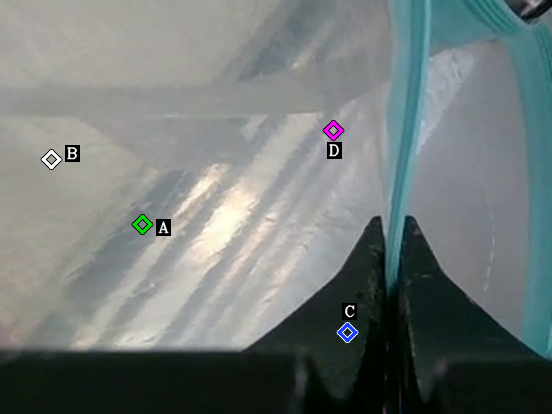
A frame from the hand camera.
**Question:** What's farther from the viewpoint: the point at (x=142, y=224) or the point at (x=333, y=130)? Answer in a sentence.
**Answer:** The point at (x=333, y=130) is further away.

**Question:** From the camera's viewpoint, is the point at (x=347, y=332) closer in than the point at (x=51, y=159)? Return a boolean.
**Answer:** True

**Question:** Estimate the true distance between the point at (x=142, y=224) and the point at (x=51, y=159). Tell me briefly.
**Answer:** Best guess: 0.056 metres.

